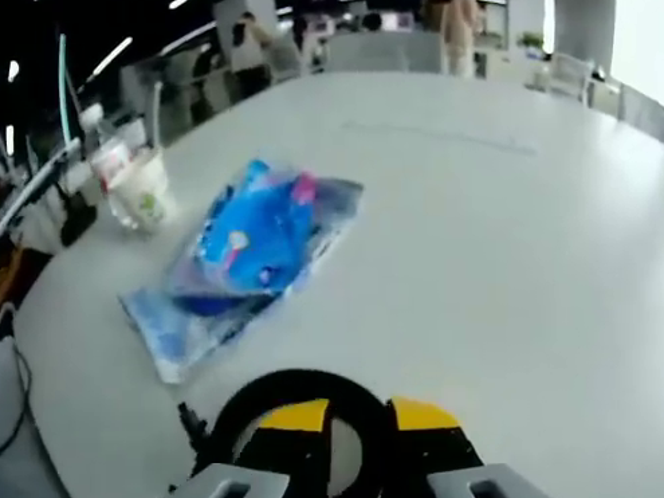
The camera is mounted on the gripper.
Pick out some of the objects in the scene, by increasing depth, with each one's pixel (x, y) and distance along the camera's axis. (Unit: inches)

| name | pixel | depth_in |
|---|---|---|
| blue plastic package | [255, 240] | 8.2 |
| white paper cup | [142, 187] | 9.1 |
| office chair | [285, 61] | 89.4 |

